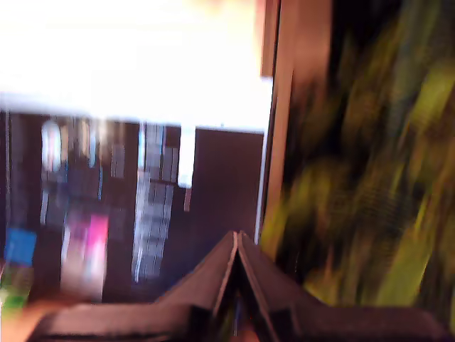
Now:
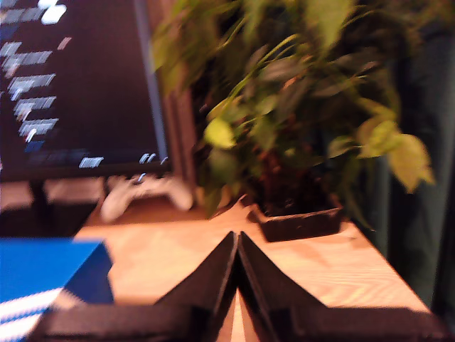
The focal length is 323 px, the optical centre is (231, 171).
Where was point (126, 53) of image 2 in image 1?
[236, 227]
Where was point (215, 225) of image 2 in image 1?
out of view
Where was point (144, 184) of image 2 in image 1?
hidden
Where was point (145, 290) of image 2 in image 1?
out of view
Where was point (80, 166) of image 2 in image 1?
hidden
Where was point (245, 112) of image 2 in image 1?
hidden
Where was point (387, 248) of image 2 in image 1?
out of view
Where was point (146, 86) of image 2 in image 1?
hidden
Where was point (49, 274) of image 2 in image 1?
out of view
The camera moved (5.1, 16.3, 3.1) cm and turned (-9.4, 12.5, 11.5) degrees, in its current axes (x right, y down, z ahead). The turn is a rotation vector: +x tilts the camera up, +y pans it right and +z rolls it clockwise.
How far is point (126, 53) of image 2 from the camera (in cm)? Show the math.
In image 1: (236, 227)
Lens distortion: small
With the camera's turn undone = (236, 227) rotated by (9.4, -12.5, -11.5) degrees = (171, 179)
Disparity in y = 179 - 53 = 126 px
Pixels from centre = 179 - 171 = 8 px
Depth = (focal length * move down - pixels from centre * move ahead) / disparity = (323 * 16.3 - 8 * 3.1) / 126 = (5264.9 - 24.8) / 126 = 5240.1 / 126 = 41.6 cm
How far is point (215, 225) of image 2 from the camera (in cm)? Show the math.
In image 1: out of view, so can't triangulate
Depth: about 53.2 cm
